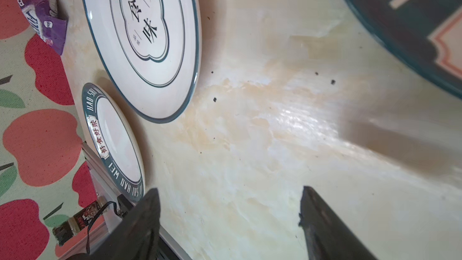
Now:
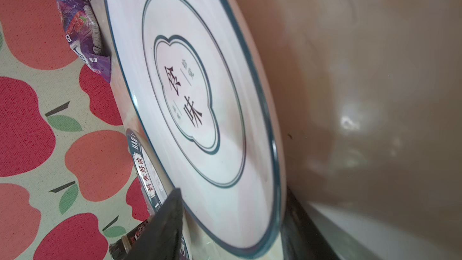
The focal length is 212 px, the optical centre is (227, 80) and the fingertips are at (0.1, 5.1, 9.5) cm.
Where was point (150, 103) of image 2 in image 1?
[113, 43]
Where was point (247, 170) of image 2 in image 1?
[184, 58]
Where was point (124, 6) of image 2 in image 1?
out of view
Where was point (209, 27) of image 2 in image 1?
out of view
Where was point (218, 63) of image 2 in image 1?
out of view
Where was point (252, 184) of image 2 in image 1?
[185, 66]
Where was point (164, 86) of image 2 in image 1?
[126, 19]
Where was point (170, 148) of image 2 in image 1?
[128, 76]
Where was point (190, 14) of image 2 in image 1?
out of view
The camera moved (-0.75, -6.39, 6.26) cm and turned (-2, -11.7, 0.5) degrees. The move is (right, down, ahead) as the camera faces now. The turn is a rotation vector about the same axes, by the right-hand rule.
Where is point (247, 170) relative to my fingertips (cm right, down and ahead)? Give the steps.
In image 1: (184, 58)
Lens distortion: small, but non-square pixels can throw off triangulation
Depth by eye ≈ 9.3 cm
Right of the camera ≈ 0.9 cm
Down from the camera ≈ 3.7 cm
From the fingertips = (right, down, depth) − fingertips = (0.9, 3.7, 9.3) − (0.1, 5.1, 9.5) = (0.8, -1.4, -0.2) cm
Between the fingers? maybe
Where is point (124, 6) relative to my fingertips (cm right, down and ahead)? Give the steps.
In image 1: out of view, so can't triangulate
Depth by eye ≈ 15.9 cm
Right of the camera ≈ -7.7 cm
Down from the camera ≈ -5.2 cm
From the fingertips = (right, down, depth) − fingertips = (-7.7, -5.2, 15.9) − (0.1, 5.1, 9.5) = (-7.8, -10.3, 6.4) cm
Between the fingers? no
